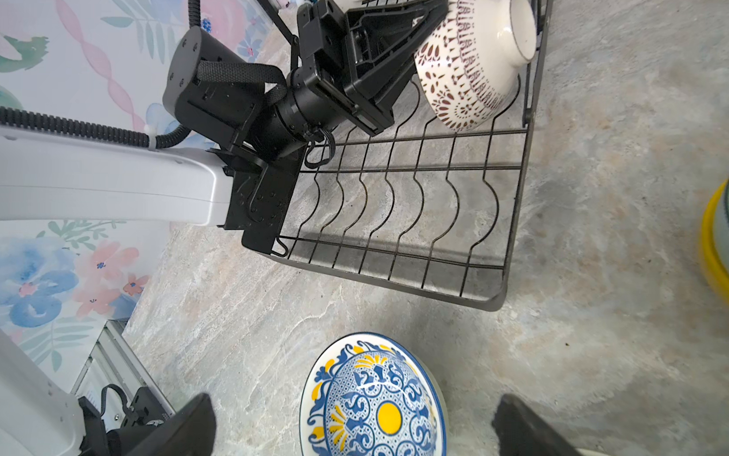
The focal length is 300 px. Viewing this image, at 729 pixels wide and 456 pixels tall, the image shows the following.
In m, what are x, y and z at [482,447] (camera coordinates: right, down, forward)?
(0.098, 0.171, 0.242)

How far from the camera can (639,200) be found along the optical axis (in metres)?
0.252

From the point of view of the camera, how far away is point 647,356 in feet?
0.712

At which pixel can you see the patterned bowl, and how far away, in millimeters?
(462, 67), 226 millimeters

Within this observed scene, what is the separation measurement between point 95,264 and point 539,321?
730 millimetres

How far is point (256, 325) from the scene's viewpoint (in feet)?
1.316

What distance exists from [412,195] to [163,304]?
480 millimetres

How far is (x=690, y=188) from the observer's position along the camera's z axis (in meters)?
0.240

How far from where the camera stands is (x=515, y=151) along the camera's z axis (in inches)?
12.24

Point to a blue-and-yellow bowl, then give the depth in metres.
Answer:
(375, 421), 0.256 metres

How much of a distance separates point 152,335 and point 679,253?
68.5 cm

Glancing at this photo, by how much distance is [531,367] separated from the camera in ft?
0.807

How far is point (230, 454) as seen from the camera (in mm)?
351

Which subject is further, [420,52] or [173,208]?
[173,208]

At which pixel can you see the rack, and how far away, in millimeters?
[495, 302], 274 millimeters

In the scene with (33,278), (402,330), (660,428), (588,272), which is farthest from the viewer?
(33,278)

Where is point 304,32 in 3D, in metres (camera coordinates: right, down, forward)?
(-0.048, -0.143, 0.241)

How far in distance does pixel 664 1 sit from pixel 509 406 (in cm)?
40.7

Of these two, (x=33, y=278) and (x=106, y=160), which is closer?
(x=106, y=160)

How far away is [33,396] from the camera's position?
0.862 feet
